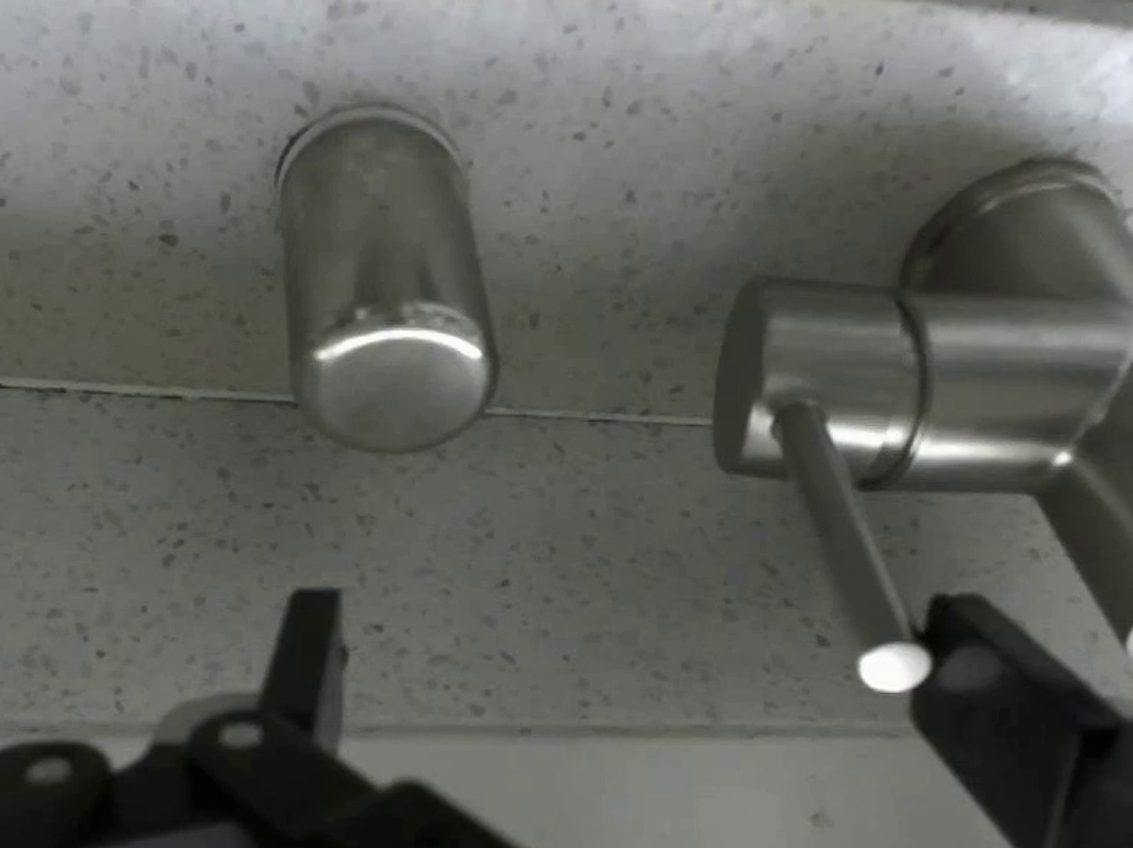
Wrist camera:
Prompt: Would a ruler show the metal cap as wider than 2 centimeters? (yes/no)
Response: Yes.

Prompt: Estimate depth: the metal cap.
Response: 20.7 centimeters.

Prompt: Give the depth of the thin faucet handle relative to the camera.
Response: 18.8 centimeters.

